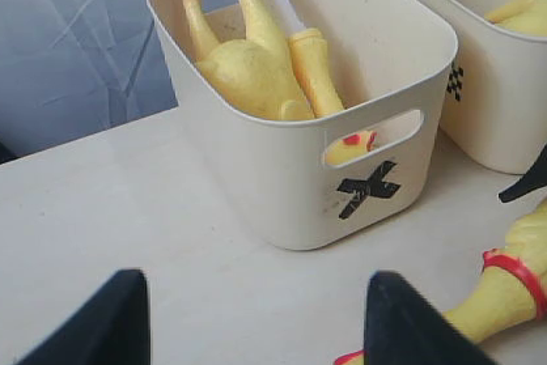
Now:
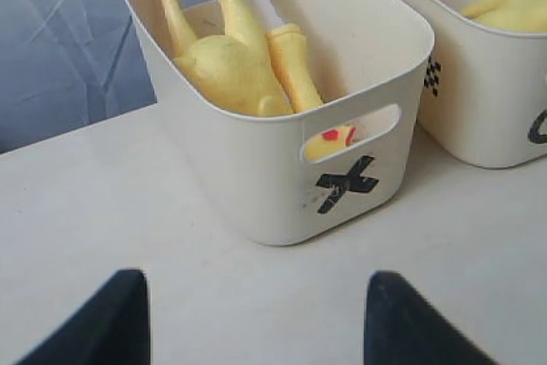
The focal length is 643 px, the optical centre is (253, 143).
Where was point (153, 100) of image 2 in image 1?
[175, 103]
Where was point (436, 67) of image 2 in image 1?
[459, 72]
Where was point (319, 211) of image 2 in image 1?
[340, 216]
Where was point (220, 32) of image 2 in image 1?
[242, 36]
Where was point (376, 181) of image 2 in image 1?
[397, 186]
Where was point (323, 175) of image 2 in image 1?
[345, 180]
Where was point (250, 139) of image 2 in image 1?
[271, 143]
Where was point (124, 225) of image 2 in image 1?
[145, 228]
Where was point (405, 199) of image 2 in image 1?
[426, 205]
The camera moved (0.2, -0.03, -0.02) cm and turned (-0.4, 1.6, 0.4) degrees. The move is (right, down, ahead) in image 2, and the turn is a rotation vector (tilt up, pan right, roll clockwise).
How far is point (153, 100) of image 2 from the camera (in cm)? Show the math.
In image 1: (175, 103)
Lens distortion: small
Corrected for the turn = (175, 103) rotated by (0.4, -1.6, -0.4) degrees = (156, 99)
Parallax in x = 156 - 153 = 3 px, too small to triangulate
Depth by eye ≈ 85.7 cm
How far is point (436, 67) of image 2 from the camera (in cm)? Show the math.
In image 1: (459, 72)
Lens distortion: small
Corrected for the turn = (459, 72) rotated by (0.4, -1.6, -0.4) degrees = (439, 67)
Parallax in x = 439 - 436 = 3 px, too small to triangulate
Depth by eye ≈ 53.2 cm
